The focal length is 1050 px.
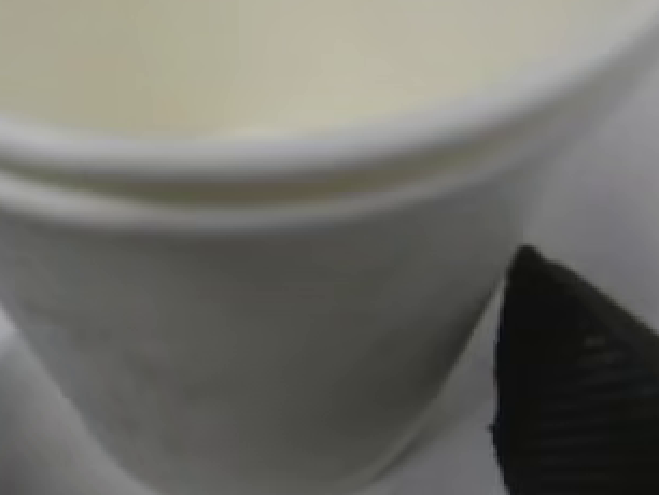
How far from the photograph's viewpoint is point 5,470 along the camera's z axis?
0.14 m

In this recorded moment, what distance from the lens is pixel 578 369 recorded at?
0.11m

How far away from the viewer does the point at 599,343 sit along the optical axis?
103 millimetres

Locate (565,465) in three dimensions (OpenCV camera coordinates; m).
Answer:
(0.022, 0.020, 0.108)

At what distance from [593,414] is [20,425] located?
7.8 cm

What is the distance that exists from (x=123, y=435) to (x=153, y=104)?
4.9 centimetres

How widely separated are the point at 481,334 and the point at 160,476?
0.05 metres

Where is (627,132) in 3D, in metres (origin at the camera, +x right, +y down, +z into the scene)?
(0.047, -0.019, 0.175)

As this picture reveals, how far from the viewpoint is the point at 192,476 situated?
4.87 inches

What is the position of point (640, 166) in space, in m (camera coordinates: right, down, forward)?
(0.048, -0.013, 0.171)

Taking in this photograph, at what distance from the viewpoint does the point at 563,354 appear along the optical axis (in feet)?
0.36

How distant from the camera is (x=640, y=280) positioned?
0.524 feet

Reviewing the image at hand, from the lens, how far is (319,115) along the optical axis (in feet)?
0.51

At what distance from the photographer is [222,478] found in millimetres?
122

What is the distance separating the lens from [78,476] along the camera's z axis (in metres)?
0.14
